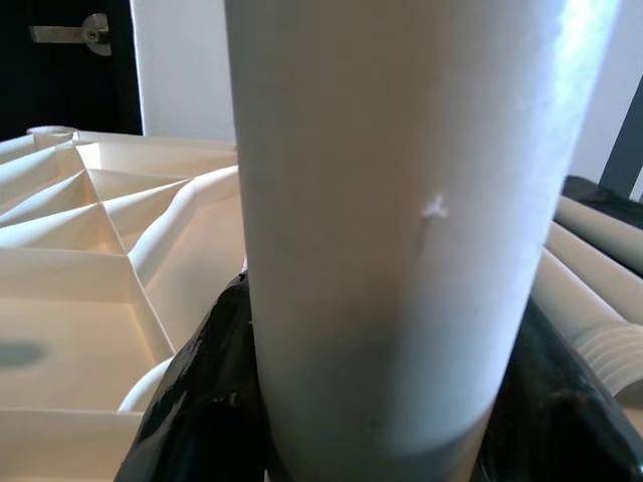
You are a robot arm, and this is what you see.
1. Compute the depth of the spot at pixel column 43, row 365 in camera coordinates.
199 millimeters
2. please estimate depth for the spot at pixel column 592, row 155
678 millimeters
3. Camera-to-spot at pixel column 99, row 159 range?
501 millimeters
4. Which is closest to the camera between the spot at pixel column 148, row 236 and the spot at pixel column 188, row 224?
The spot at pixel column 148, row 236
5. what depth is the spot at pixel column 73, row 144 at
505 millimeters
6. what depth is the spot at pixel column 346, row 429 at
56 millimeters
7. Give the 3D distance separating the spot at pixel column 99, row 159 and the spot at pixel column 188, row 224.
224 millimeters
